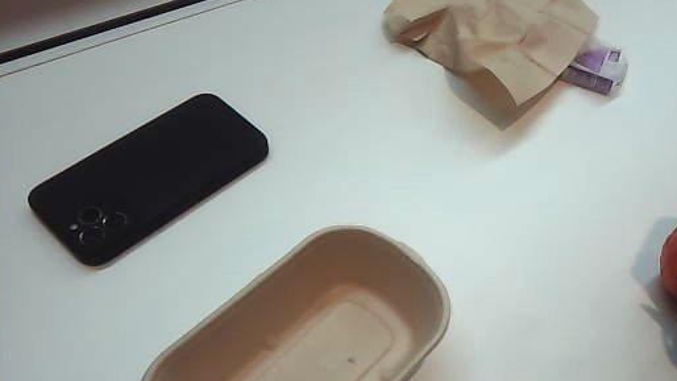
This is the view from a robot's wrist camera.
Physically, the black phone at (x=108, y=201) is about 165 millimeters in length.
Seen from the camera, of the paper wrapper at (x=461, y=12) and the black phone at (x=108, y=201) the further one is the paper wrapper.
